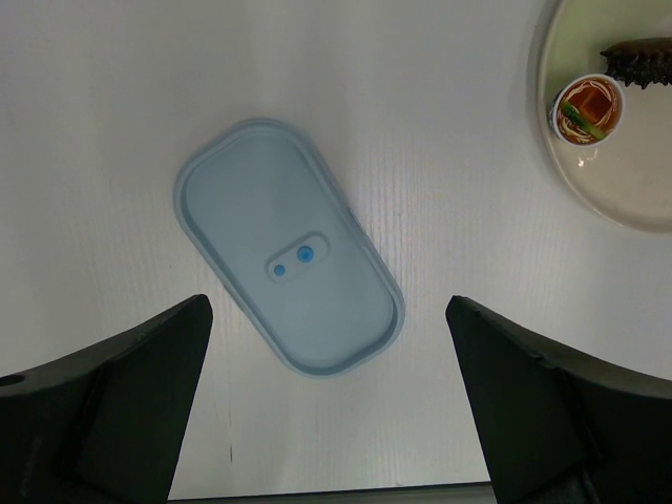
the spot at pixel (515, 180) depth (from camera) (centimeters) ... 28.2
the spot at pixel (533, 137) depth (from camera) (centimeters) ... 27.5
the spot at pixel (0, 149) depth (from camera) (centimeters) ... 25.7
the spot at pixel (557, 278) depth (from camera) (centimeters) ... 30.3
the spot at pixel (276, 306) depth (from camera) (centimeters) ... 29.3
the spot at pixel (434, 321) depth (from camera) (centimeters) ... 30.6
